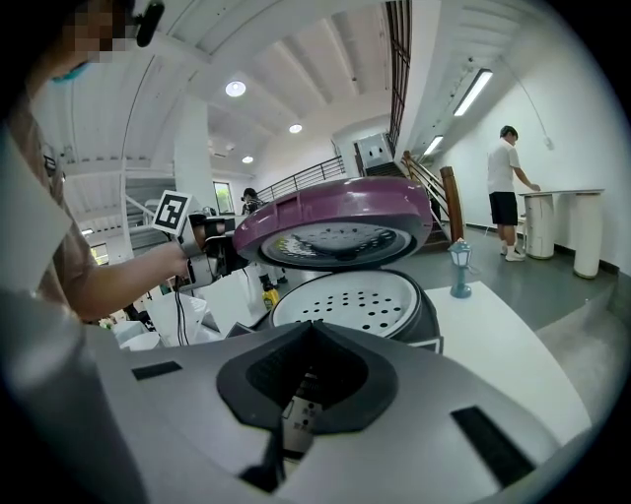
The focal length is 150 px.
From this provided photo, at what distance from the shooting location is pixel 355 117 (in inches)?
196.91

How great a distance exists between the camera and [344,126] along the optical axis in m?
5.32

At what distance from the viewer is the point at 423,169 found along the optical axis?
2470 mm

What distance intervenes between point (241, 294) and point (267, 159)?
798.5cm

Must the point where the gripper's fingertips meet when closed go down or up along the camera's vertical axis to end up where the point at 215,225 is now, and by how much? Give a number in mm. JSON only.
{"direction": "up", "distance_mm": 90}

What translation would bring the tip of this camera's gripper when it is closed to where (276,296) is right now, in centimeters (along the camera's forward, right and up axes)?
(40.0, -13.3, -11.3)

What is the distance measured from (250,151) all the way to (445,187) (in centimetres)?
796.3

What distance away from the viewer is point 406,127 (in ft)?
7.78

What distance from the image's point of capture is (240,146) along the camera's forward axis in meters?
5.57

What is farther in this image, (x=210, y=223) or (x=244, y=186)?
(x=244, y=186)

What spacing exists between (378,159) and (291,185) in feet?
14.97

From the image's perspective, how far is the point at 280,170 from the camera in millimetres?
7006

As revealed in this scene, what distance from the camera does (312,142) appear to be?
6063 millimetres

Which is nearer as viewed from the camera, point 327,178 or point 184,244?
point 184,244

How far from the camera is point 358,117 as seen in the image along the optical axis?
195.30 inches

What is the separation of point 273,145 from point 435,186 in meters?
7.50

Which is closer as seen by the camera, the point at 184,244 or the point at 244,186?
the point at 184,244

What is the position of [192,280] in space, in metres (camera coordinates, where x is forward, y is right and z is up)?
(0.194, -0.195, -0.047)

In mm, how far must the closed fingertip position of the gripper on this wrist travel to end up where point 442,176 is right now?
2689

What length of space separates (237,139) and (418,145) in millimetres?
6829

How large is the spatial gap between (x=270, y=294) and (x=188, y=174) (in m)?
1.21

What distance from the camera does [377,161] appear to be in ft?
21.45

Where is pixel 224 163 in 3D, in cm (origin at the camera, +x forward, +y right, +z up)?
(589.4, -439.6, 414.2)

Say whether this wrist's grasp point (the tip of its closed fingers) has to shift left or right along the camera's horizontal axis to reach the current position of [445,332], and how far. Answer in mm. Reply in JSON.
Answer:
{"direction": "right", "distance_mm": 341}

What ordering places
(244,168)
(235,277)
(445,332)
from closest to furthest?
(445,332) → (235,277) → (244,168)

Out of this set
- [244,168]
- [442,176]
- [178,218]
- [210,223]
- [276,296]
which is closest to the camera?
[178,218]

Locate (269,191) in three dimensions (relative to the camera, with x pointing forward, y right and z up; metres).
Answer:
(7.521, -2.498, 3.164)
